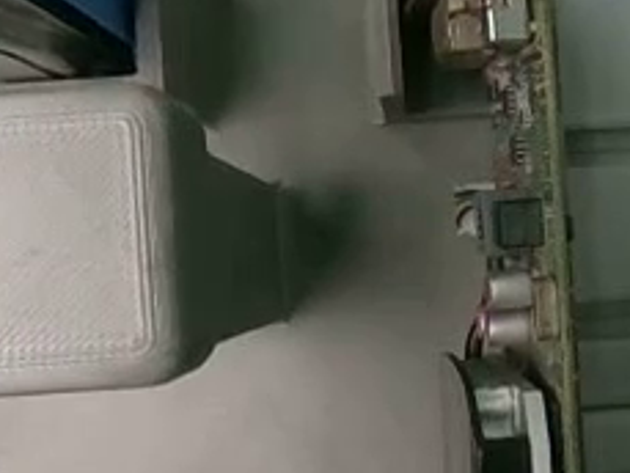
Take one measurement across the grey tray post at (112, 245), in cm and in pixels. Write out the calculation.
Actual size ~ 2.9 cm
Edges: (102, 82), (121, 389)
Apparent size = sqrt((121 - 102)**2 + (389 - 82)**2) = 308 px
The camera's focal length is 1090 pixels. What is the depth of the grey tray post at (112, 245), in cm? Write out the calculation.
Depth = focal length * actual size / apparent size = 1090 * 2.9 / 308 = 10.3 cm
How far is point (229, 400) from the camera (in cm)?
24.1
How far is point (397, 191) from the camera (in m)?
0.24
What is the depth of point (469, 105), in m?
0.23
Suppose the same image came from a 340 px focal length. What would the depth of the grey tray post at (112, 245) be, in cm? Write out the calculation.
Depth = focal length * actual size / apparent size = 340 * 2.9 / 308 = 3.2 cm
